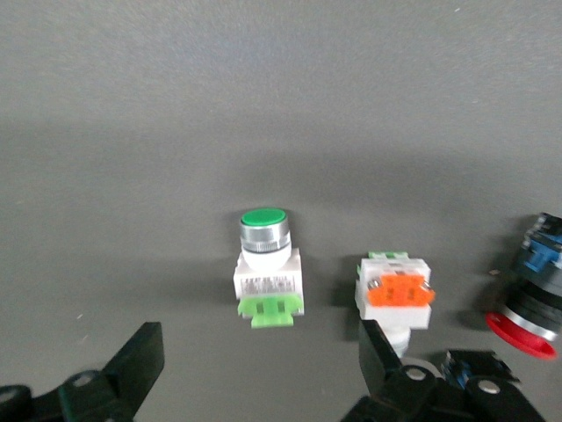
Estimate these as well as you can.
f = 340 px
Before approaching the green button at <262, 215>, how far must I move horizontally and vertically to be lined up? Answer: 0.2 centimetres to the left and 5.9 centimetres up
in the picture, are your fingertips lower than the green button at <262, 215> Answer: yes
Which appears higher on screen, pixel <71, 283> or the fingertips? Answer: pixel <71, 283>
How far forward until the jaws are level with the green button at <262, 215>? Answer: 3.1 centimetres
